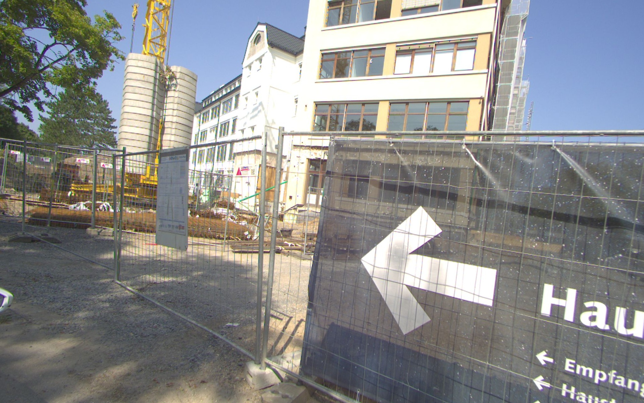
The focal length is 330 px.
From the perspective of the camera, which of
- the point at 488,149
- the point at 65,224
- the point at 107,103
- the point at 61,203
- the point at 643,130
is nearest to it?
the point at 643,130

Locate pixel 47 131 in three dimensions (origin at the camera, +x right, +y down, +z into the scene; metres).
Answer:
(-51.23, -14.05, 61.33)

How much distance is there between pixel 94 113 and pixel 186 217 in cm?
7830

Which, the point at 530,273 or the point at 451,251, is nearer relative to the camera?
the point at 530,273

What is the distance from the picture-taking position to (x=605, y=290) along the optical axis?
1.68m

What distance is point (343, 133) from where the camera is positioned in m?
2.25

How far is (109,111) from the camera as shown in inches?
2618

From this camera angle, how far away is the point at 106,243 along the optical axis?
7.70 metres

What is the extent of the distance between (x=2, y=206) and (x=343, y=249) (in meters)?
10.8

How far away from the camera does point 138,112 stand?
14480 mm

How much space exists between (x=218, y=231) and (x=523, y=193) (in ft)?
33.2

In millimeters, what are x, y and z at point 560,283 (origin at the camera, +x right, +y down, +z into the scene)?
(1299, 386, 1812)

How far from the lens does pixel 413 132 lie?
2011mm

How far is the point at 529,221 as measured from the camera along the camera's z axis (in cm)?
191

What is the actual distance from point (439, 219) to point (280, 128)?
1300 mm

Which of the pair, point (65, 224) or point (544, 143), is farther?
point (65, 224)

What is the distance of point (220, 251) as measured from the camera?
28.6 feet

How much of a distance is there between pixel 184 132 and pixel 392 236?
15.7m

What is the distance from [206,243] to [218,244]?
33cm

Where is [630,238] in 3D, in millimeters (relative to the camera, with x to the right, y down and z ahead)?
(1560, 135, 1683)

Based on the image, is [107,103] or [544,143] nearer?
[544,143]

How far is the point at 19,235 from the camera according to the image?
660cm

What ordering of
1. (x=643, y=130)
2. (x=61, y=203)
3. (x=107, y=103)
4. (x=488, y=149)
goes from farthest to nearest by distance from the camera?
(x=107, y=103)
(x=61, y=203)
(x=488, y=149)
(x=643, y=130)
